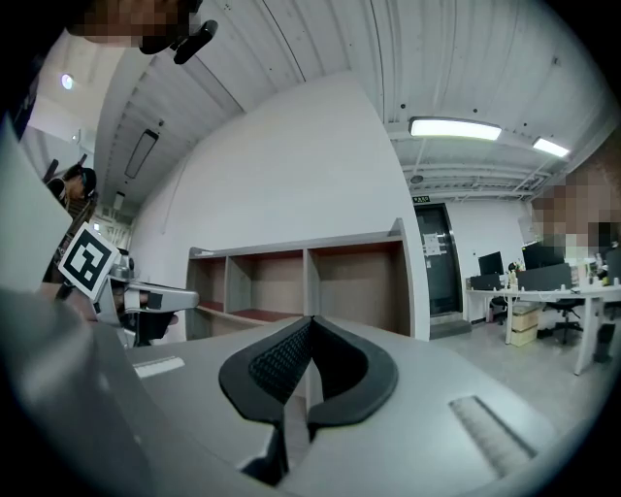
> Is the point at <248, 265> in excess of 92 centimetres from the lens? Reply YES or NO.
NO.
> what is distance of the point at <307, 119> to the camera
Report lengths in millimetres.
742 millimetres.
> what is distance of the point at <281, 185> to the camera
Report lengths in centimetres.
65.0 centimetres.
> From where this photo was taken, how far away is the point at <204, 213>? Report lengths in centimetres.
84.4 centimetres.
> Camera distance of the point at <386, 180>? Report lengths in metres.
0.495 metres.
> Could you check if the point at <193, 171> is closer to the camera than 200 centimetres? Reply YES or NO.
YES.
